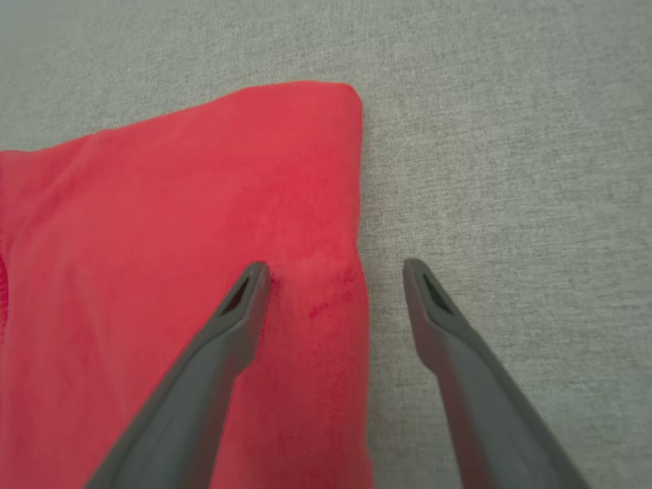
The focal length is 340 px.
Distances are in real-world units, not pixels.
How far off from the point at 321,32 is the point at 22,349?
0.22 meters

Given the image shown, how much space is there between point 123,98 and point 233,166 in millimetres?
122

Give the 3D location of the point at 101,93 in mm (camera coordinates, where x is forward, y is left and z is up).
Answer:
(209, 144, 97)

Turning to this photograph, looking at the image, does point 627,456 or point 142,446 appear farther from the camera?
point 627,456

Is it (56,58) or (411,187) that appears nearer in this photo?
(411,187)

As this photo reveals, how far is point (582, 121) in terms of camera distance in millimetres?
132

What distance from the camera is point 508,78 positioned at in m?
0.14

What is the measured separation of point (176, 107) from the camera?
187 mm

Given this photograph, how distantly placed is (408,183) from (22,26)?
14.97 inches

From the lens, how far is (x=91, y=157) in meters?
0.16

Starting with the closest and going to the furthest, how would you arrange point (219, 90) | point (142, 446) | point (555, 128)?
1. point (142, 446)
2. point (555, 128)
3. point (219, 90)

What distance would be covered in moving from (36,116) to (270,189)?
21.3 centimetres

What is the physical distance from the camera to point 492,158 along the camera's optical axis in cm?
13.6

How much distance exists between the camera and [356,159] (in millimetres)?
137

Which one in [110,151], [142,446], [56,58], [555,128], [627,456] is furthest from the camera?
[56,58]

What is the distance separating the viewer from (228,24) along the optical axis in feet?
0.65

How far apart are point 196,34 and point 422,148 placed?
16.2 cm

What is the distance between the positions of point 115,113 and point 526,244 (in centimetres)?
23.0

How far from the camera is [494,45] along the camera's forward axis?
0.15 meters

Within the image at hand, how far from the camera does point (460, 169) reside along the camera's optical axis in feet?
0.45

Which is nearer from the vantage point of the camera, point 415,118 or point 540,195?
point 540,195

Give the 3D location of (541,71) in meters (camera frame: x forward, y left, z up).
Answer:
(0.142, -0.093, 0.075)

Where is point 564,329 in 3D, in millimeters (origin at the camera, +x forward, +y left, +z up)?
(116, -83, -30)
